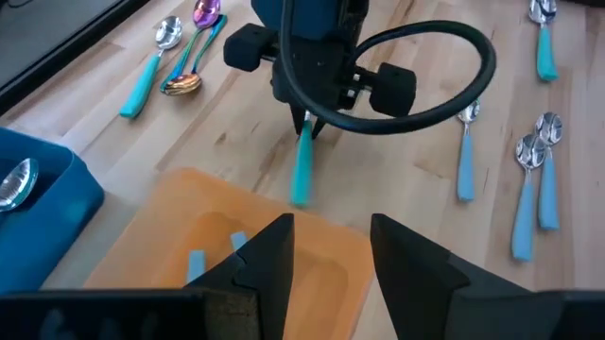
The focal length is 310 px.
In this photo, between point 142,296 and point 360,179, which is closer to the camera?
point 142,296

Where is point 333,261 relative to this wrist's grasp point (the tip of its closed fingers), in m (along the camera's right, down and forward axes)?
(0.016, 0.064, 0.178)

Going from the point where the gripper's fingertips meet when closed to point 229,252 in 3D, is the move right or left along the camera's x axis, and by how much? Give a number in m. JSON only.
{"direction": "left", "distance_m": 0.083}

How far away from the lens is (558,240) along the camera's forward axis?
29.3cm

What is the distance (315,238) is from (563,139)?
318mm

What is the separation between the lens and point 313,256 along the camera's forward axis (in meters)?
0.290

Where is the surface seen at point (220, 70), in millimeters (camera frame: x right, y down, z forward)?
(-117, -143, 425)

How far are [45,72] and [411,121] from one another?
500 millimetres

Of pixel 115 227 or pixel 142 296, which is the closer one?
pixel 142 296

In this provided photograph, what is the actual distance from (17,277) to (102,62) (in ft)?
1.023

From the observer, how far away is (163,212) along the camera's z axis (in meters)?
0.314

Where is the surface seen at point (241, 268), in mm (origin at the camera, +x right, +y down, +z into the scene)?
(-14, 21, 66)

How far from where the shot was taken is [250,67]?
29.8 cm

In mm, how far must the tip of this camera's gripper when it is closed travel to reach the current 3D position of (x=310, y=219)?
202

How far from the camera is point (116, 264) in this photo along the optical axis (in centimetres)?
28.7

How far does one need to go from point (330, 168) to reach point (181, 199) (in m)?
0.163

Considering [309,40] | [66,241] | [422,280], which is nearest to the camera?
[422,280]

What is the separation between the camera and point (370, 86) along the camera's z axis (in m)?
0.287

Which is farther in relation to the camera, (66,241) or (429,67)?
(429,67)

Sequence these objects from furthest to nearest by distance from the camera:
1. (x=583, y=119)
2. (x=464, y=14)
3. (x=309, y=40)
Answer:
(x=464, y=14), (x=583, y=119), (x=309, y=40)

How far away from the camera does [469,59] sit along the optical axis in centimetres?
43.0

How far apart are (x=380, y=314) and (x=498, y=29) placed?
1.511 ft

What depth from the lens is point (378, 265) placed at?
0.097 metres

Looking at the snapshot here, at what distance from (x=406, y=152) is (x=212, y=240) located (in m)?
0.231

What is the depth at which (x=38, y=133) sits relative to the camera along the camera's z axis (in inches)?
14.61

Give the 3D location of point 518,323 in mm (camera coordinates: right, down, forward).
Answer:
(30, 21, 42)

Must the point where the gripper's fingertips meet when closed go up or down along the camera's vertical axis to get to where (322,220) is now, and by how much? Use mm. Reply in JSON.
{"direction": "down", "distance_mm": 29}
